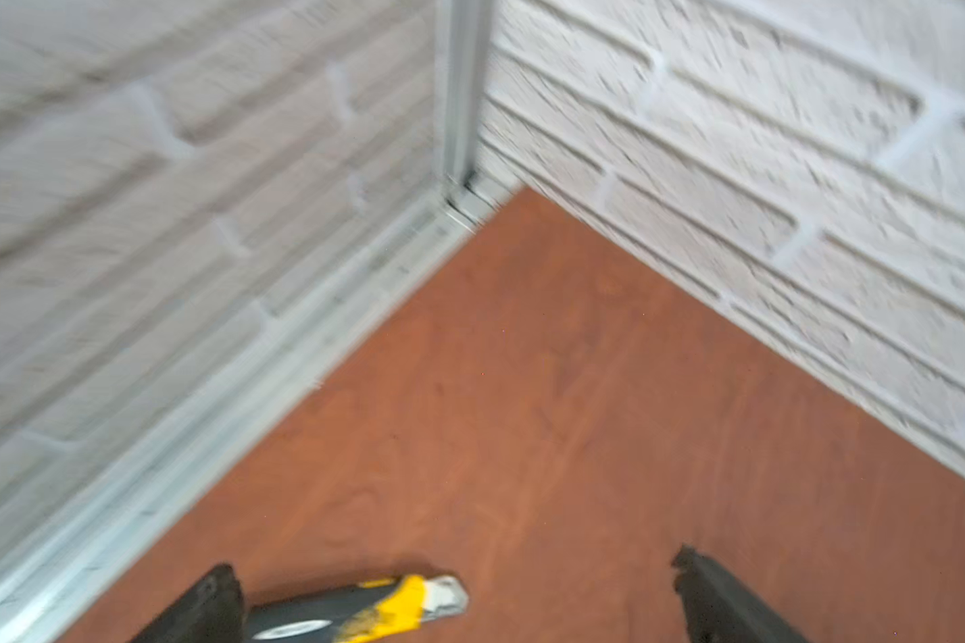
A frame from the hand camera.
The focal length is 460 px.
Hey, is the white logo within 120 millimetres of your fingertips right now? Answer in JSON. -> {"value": false}
